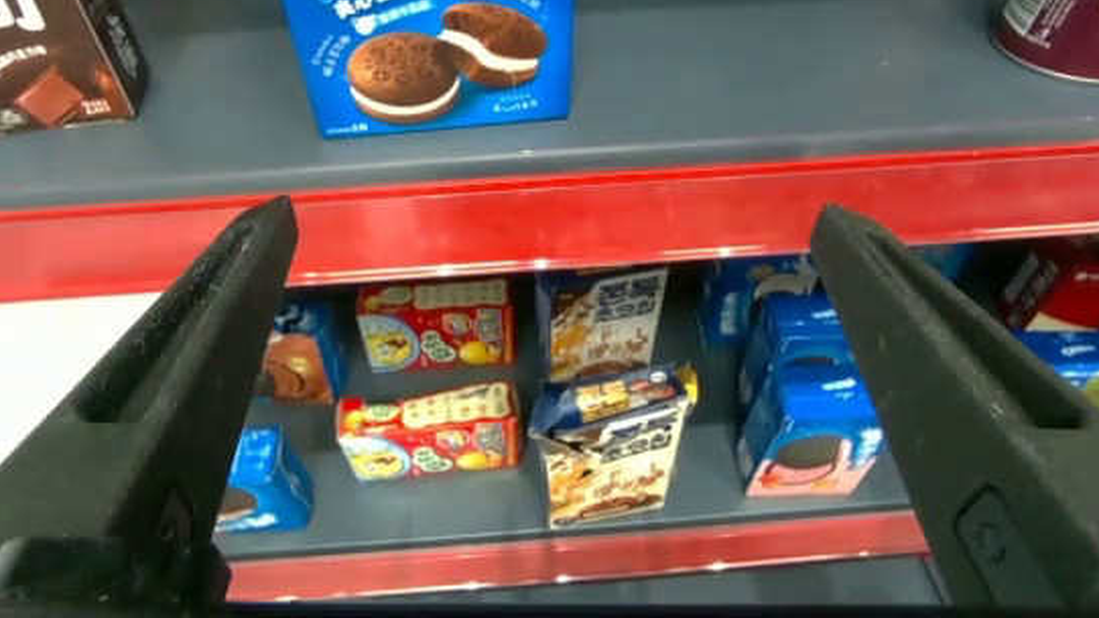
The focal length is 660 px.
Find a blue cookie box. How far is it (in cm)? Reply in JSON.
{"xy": [425, 11], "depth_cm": 25.0}
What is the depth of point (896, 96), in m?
0.304
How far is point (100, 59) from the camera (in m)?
0.290
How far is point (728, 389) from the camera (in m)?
0.652
